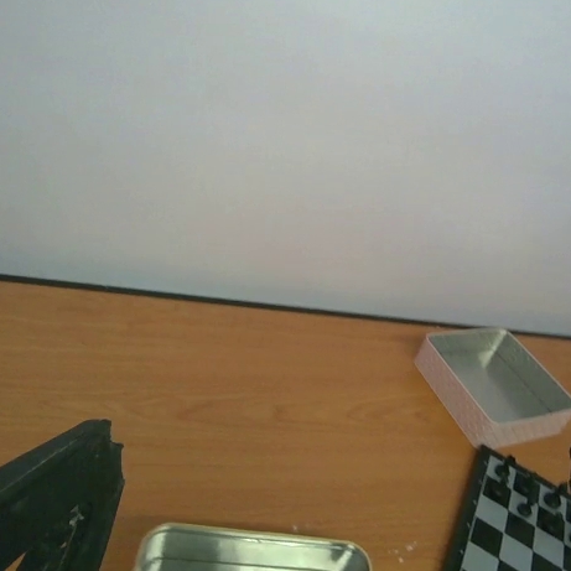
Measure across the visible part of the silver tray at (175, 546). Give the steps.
Physical size ≈ 17.3 cm
Edge pixels: (140, 547), (358, 547)
Size in the image = 358 − 140 = 218 px
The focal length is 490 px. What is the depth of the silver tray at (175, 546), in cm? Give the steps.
Distance from the camera = focal length × physical size ÷ size in the image = 490 × 17.3 ÷ 218 = 38.9 cm
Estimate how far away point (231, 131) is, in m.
0.611
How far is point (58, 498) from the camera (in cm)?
7.9
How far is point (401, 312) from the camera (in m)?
0.845
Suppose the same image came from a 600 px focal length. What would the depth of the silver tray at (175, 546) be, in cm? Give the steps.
Distance from the camera = focal length × physical size ÷ size in the image = 600 × 17.3 ÷ 218 = 47.6 cm
